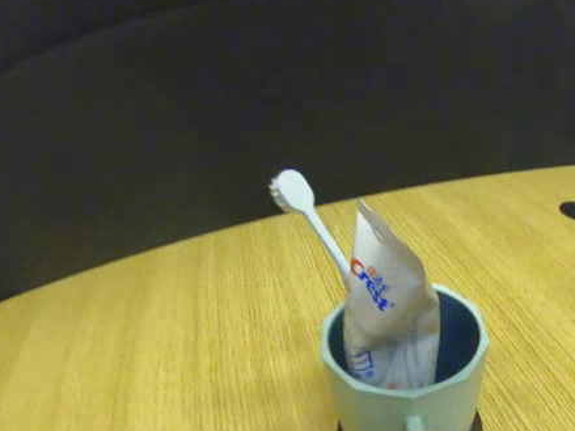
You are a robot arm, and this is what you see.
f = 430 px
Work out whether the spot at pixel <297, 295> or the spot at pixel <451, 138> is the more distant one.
The spot at pixel <451, 138>

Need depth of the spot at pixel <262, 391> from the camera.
10.8 in

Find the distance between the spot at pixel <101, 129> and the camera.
16.3 in

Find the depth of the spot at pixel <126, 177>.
17.7 in

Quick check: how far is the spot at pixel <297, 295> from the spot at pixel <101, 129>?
11.5 in

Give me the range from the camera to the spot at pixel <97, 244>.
19.2 in

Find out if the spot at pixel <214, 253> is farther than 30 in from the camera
No

